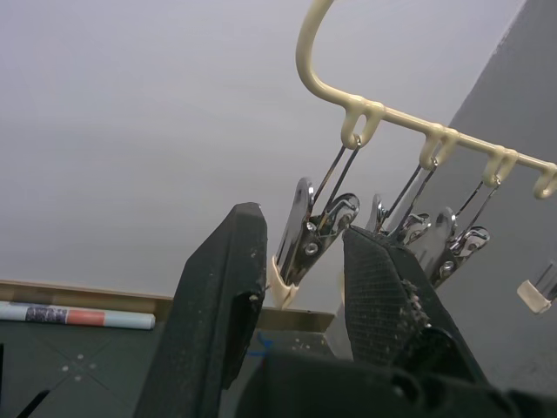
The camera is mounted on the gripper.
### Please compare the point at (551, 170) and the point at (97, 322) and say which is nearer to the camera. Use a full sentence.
Measured from the camera, the closer of the point at (551, 170) and the point at (97, 322) is the point at (551, 170).

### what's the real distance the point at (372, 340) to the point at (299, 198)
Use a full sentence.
The distance from the point at (372, 340) to the point at (299, 198) is 5 inches.

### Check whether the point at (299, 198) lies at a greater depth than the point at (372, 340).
yes

